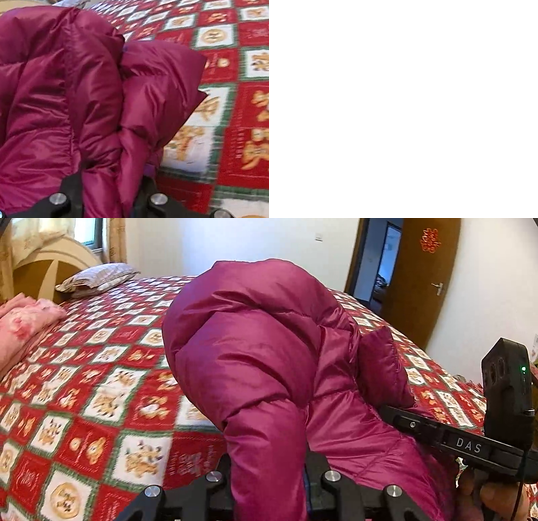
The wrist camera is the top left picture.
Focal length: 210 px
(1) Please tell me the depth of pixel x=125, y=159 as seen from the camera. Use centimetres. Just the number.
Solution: 9.4
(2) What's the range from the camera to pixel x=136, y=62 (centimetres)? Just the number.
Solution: 13.2
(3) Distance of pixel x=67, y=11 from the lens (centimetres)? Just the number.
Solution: 14.4
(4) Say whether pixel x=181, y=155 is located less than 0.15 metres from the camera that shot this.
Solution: no
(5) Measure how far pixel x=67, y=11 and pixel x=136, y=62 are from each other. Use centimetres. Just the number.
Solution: 7.1
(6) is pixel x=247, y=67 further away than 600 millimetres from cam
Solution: no
